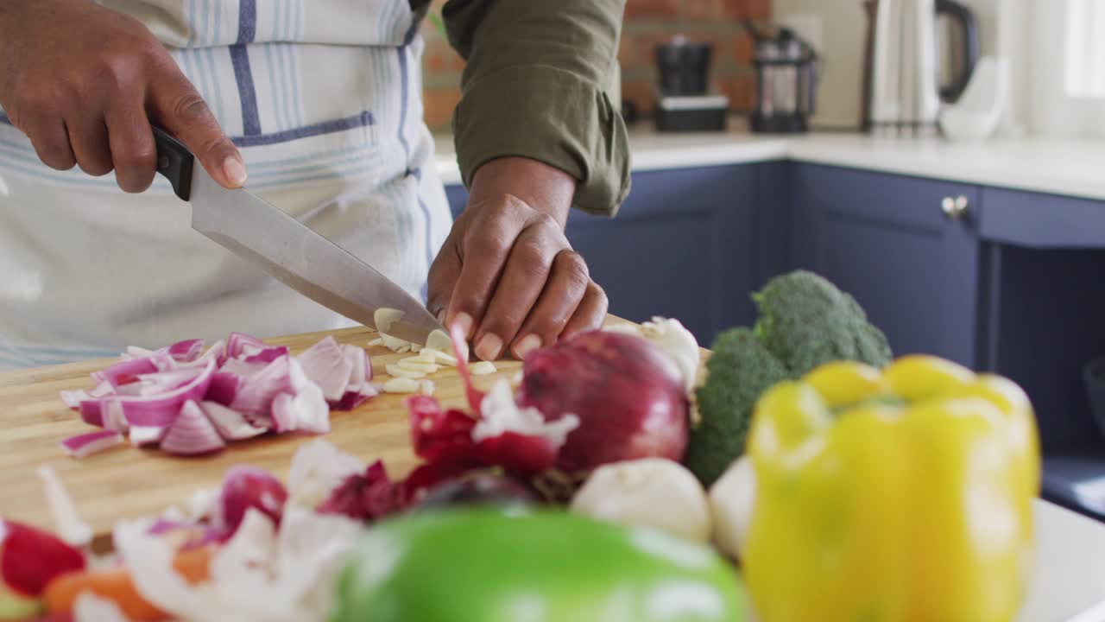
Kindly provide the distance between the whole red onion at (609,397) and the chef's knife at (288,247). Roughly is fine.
They're about 33 centimeters apart.
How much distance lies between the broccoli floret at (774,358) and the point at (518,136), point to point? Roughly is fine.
They're about 47 centimeters apart.
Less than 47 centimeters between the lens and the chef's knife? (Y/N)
N
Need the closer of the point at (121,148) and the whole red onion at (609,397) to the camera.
Pretty sure it's the whole red onion at (609,397).
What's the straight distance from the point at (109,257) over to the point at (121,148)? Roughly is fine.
Roughly 20 centimeters.
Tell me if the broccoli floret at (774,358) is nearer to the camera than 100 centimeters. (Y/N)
Y
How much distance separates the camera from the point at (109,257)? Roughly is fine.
The camera is 113 centimeters from the point at (109,257).
